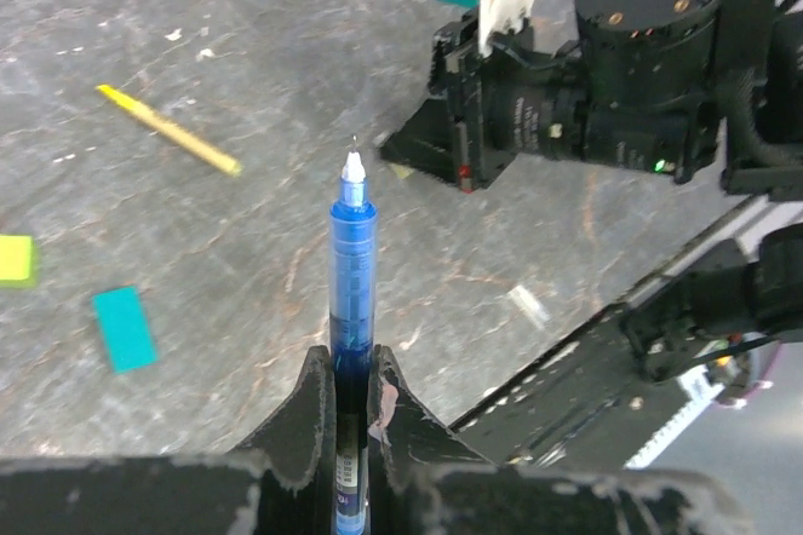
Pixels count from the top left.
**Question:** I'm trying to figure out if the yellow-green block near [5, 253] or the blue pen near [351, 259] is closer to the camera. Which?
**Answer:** The blue pen is closer.

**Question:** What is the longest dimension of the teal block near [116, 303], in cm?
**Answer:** Probably 4.9 centimetres.

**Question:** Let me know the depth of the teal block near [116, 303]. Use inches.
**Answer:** About 12.5 inches from the camera.

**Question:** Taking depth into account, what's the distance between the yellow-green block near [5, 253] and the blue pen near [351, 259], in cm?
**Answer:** Around 27.3 centimetres, point to point.

